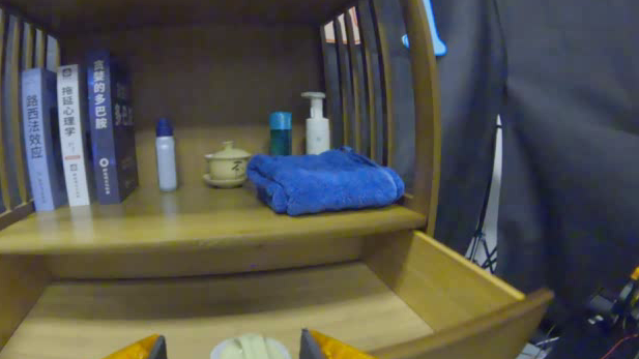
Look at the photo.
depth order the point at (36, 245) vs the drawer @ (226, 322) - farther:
The drawer @ (226, 322)
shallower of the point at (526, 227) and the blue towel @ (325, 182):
The blue towel @ (325, 182)
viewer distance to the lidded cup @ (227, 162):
55.7cm
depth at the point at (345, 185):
41.3cm
